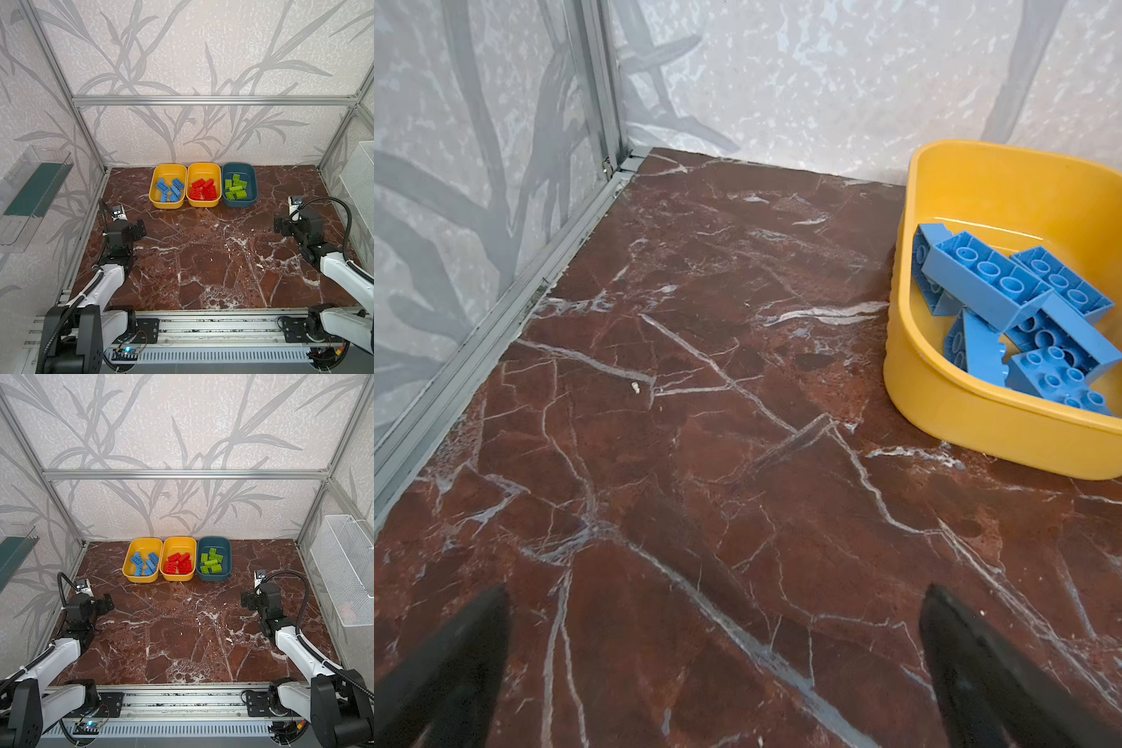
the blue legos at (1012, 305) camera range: 24 centimeters.
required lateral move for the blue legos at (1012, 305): Right.
